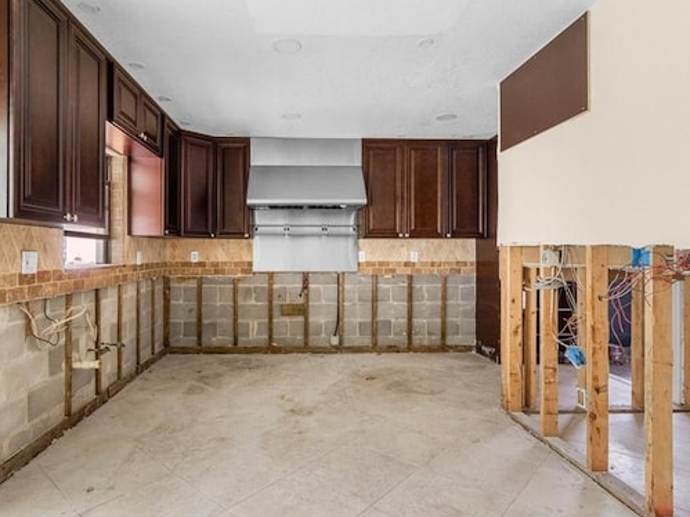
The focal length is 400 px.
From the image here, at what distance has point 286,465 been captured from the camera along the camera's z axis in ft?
7.13

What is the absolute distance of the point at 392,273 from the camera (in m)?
4.68

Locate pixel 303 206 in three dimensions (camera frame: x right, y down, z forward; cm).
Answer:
(-45, -55, 423)

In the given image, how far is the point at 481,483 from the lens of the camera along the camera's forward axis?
6.82ft

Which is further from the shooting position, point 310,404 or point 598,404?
point 310,404

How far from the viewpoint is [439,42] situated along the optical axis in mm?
2310

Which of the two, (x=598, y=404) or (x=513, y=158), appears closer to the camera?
(x=598, y=404)

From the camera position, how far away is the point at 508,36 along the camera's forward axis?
2286mm

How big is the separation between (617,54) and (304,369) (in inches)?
130

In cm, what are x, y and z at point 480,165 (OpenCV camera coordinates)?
(145, -101, 444)

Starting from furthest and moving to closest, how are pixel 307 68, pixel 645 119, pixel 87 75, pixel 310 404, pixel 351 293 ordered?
pixel 351 293 → pixel 310 404 → pixel 307 68 → pixel 87 75 → pixel 645 119

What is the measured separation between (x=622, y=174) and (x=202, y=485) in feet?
8.09

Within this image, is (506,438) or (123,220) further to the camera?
(123,220)

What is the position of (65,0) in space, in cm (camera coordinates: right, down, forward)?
(-135, -124, 182)

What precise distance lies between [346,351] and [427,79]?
116 inches

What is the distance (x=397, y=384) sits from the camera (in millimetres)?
3567

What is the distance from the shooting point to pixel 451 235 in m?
4.41

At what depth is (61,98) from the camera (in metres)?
1.85

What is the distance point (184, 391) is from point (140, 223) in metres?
1.50

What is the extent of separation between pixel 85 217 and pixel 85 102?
0.63m

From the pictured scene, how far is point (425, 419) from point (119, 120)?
2871 mm

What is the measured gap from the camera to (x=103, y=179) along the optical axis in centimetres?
228

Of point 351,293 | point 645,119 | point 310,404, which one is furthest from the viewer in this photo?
point 351,293
